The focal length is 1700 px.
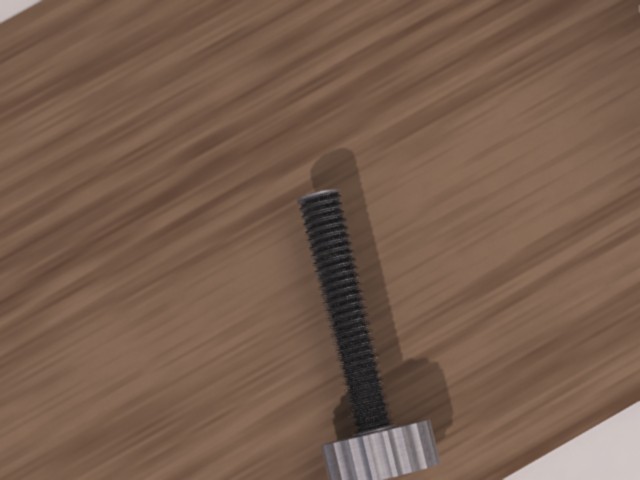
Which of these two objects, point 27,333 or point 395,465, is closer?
point 395,465

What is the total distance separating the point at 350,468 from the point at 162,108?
147 mm

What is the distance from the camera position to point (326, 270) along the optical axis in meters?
0.580

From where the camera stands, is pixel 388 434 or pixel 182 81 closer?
pixel 388 434

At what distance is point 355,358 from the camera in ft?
1.893

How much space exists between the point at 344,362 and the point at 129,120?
0.387 feet

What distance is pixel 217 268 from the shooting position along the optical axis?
0.604 metres

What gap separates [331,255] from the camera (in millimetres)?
578

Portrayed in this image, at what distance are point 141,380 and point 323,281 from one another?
0.248 feet

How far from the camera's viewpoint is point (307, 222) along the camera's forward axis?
0.582m

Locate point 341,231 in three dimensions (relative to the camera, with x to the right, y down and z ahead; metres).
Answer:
(0.007, -0.003, 0.582)

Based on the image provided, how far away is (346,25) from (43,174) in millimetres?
121

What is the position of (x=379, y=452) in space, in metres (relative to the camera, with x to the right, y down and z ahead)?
(0.020, 0.070, 0.561)

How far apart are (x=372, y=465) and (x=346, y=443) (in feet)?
0.037

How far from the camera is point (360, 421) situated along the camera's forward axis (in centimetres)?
57.7

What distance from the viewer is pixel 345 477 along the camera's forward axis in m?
0.565

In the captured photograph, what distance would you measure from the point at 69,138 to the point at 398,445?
16.2 cm

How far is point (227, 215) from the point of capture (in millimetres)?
606

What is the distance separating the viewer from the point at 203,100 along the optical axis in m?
0.610

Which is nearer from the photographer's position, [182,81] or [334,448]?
[334,448]

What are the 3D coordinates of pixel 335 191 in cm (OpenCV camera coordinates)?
(0.5, -1.7, 58.3)
